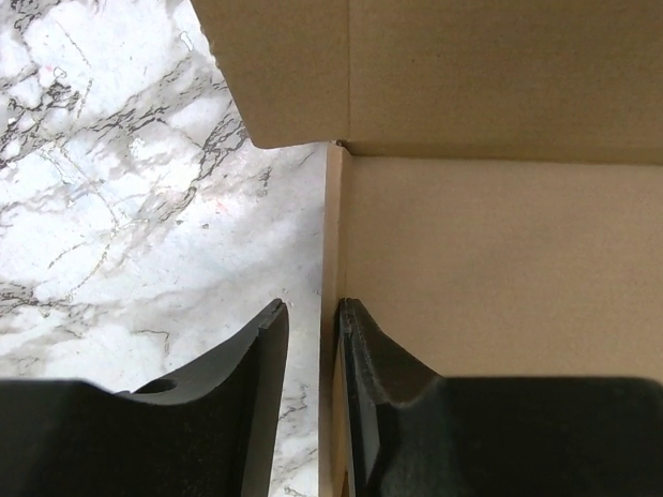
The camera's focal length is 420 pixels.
Q1. is the surface at column 432, row 131 nearer to camera compared to the surface at column 175, row 199
Return a boolean.
A1. true

Q2. Can you tell how far the surface at column 219, row 317 is from the camera? (in millimeters) Just the number.
A2. 182

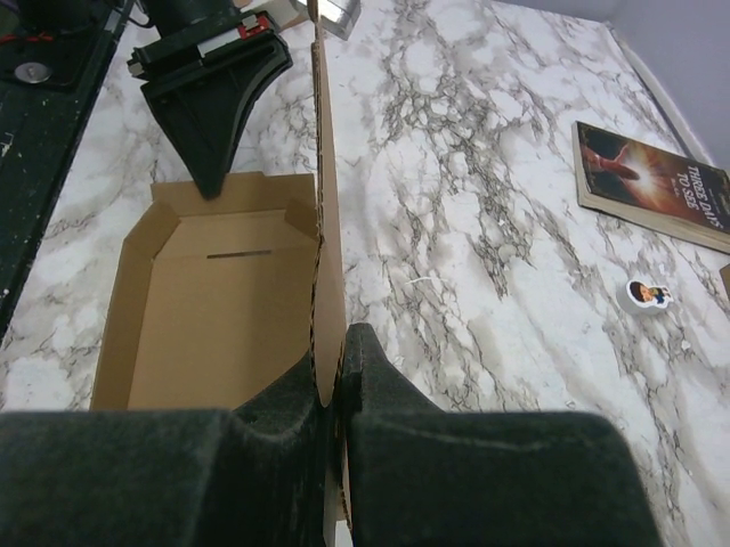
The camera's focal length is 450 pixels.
Q3. is the surface at column 472, row 39 nearer to camera compared to the surface at column 217, row 119
Return a boolean.
A3. false

Q4. Can you tell how far the surface at column 66, row 370 is from the camera? (in millimeters) Just the number.
A4. 297

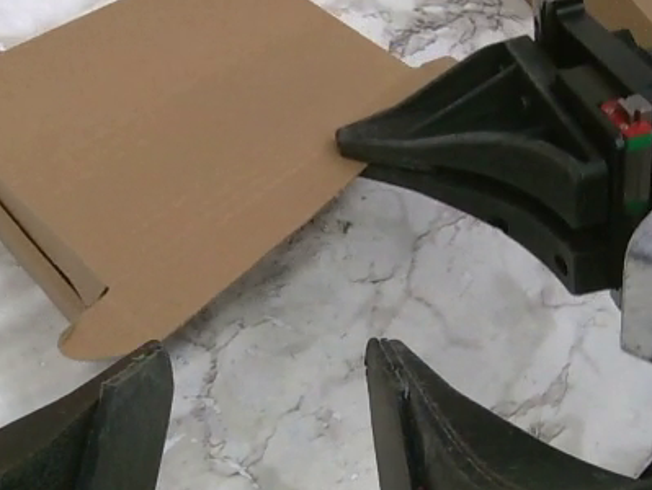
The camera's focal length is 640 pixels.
Q5. is the surface at column 227, row 25 nearer to camera compared to the surface at column 494, row 391
Return a boolean.
A5. true

Q6. Can you tell how far the surface at column 337, row 317 is from the camera? (in millimeters) Just the number.
A6. 348

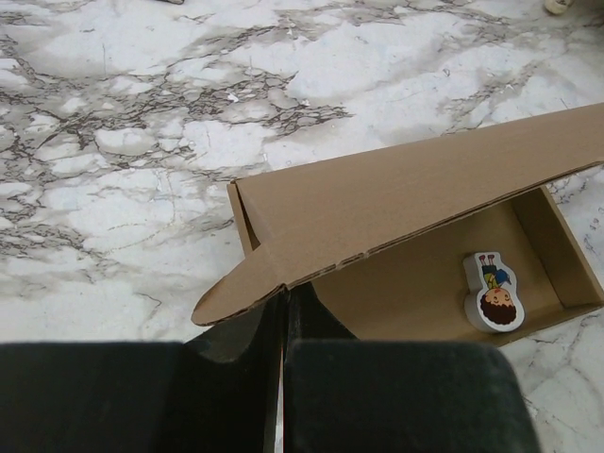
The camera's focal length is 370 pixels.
Q7. is the surface at column 81, row 430 nearer to camera compared to the surface at column 35, row 142
Return a boolean.
A7. true

Q8. Can you tell how far the surface at column 113, row 205 is from the camera? (in millimeters) Just the number.
A8. 236

